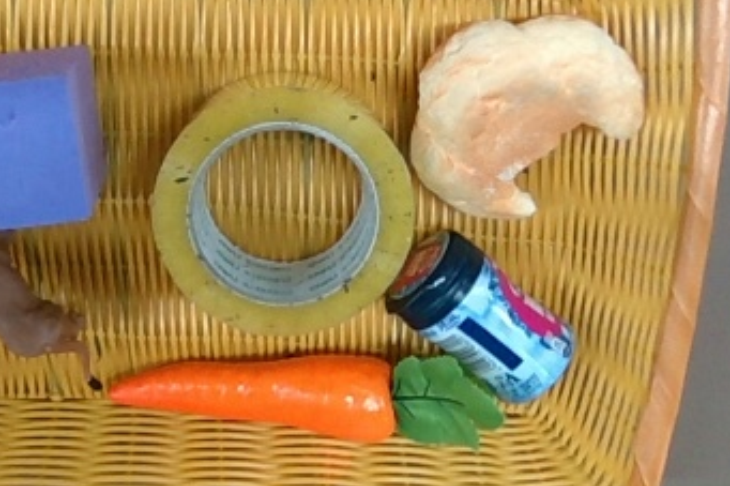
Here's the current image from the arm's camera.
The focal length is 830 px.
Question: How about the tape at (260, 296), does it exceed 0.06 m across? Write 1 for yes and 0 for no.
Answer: 1

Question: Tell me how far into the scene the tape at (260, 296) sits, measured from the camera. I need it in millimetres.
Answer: 371 mm

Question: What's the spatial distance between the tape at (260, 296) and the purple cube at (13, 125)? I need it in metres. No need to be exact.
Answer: 0.13 m

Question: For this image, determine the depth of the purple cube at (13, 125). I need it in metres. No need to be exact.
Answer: 0.33 m

